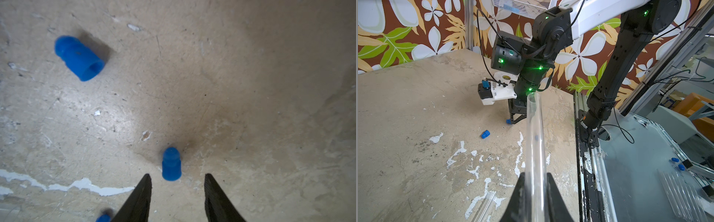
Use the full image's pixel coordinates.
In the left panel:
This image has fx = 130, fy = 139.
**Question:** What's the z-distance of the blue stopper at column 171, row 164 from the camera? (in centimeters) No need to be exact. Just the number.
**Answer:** 10

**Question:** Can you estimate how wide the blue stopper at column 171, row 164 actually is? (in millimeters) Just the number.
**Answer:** 15

